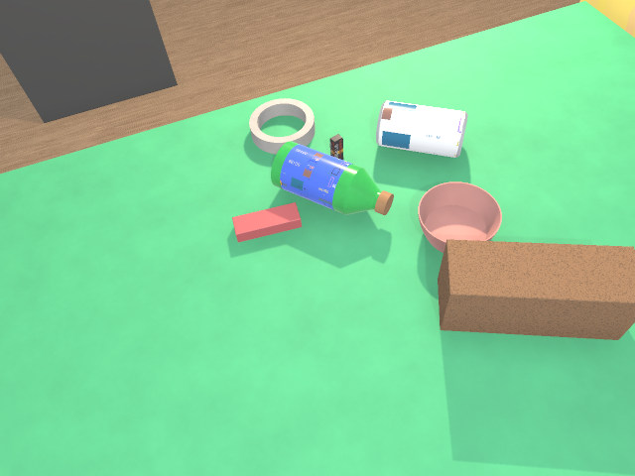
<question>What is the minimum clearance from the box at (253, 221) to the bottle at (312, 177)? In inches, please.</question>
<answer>Roughly 0.4 inches.</answer>
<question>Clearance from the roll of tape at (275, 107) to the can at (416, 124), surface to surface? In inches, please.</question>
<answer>Roughly 3.9 inches.</answer>
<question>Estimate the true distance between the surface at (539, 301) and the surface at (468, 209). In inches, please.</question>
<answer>Roughly 7.7 inches.</answer>
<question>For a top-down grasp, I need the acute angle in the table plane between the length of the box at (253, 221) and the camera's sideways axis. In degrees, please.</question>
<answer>Roughly 15 degrees.</answer>
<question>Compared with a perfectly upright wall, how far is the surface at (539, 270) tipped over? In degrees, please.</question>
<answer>Roughly 90 degrees.</answer>
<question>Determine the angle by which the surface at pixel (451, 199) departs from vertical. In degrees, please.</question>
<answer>Roughly 23 degrees.</answer>
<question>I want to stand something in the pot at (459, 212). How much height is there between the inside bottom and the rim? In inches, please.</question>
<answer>Roughly 1.3 inches.</answer>
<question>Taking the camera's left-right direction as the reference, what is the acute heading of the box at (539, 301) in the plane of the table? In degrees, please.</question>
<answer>Roughly 5 degrees.</answer>
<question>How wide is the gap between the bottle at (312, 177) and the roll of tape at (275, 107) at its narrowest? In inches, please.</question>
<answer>Roughly 1.1 inches.</answer>
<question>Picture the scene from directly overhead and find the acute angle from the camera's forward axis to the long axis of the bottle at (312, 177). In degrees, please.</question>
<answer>Roughly 55 degrees.</answer>
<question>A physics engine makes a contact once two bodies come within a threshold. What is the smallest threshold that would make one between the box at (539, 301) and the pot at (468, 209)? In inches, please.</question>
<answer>Roughly 0.9 inches.</answer>
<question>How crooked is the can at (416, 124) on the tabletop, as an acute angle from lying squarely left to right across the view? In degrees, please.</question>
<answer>Roughly 16 degrees.</answer>
